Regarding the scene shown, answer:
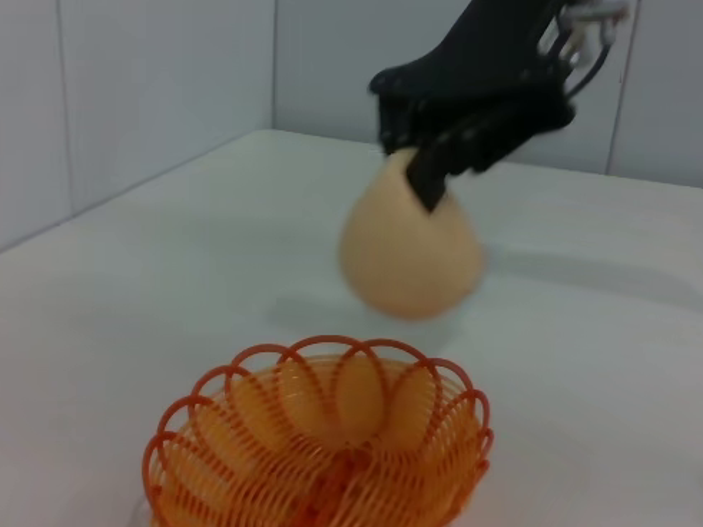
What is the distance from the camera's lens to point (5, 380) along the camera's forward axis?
17.64 inches

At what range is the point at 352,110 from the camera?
0.937 meters

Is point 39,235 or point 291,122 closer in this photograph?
point 39,235

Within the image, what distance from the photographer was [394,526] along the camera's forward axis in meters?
0.345

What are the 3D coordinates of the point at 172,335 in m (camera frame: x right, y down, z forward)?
(-0.105, 0.042, 0.507)

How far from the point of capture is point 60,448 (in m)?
0.398

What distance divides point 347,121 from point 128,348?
512 mm

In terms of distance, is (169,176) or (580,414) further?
(169,176)

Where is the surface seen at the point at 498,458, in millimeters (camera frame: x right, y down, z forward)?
(69, 92, 416)

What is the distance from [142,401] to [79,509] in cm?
8.6

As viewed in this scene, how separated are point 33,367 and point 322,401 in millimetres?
165

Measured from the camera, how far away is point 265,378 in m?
0.401

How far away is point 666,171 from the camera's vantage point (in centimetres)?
87.4

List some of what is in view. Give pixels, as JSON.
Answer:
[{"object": "pastry", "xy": [410, 245]}]

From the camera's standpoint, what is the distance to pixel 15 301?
534 mm

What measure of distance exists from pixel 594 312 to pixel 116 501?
0.341 m

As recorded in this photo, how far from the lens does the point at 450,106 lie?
41.0cm

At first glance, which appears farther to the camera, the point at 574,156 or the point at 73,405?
the point at 574,156
